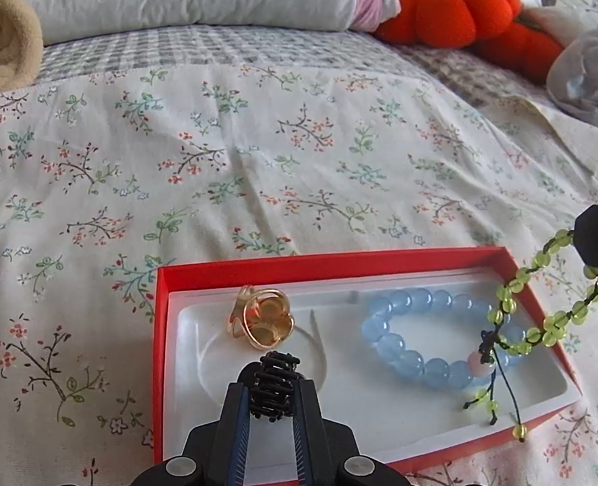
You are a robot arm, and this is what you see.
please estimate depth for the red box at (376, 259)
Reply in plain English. The red box at (376, 259) is at a depth of 0.172 meters.
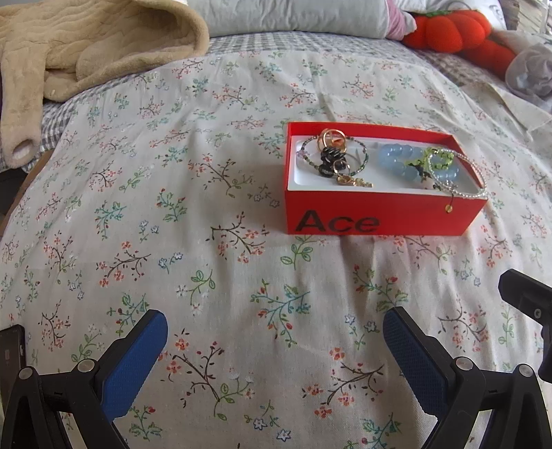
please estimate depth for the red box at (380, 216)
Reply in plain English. The red box at (380, 216) is at a depth of 0.195 meters.
